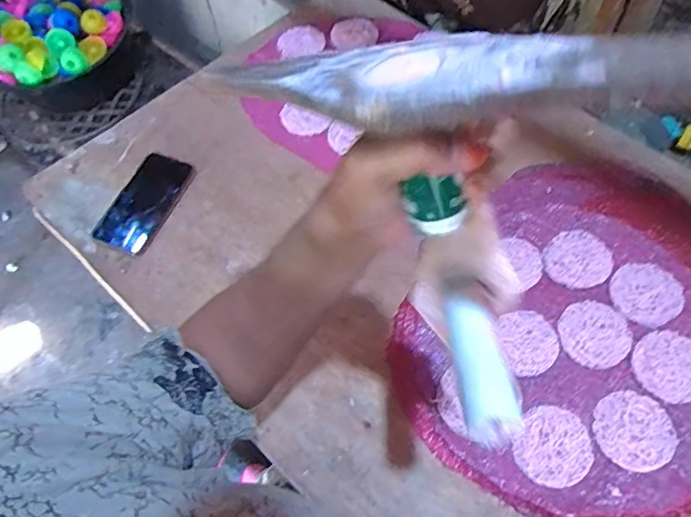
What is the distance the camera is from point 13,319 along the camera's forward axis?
1739mm

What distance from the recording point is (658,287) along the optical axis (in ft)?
1.906

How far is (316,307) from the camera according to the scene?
0.337 meters

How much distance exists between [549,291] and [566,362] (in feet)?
0.287

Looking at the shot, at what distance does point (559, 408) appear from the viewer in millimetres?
517

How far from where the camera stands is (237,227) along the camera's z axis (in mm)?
682

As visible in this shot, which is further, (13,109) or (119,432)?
(13,109)

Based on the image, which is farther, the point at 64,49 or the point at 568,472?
the point at 64,49

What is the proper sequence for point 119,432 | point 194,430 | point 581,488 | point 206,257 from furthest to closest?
1. point 206,257
2. point 581,488
3. point 194,430
4. point 119,432

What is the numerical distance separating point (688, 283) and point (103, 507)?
2.054 feet

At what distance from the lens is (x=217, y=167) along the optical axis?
72.5 cm

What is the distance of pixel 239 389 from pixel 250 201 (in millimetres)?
369

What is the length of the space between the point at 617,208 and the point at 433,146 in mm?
537

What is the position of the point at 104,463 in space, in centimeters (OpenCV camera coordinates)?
(-11.3, 9.6, 23.8)

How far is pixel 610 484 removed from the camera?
1.591 feet

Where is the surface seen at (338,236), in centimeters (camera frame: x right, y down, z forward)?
(-0.4, -1.2, 28.1)

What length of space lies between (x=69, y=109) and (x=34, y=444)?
1314 mm

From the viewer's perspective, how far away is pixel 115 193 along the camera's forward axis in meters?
0.704

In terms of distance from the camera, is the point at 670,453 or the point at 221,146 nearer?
the point at 670,453

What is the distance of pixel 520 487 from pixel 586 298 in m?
0.229

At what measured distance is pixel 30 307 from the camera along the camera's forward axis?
1747mm

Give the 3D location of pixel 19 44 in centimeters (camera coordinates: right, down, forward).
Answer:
(-74.1, -48.7, 116.7)

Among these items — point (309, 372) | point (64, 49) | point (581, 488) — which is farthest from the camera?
point (64, 49)
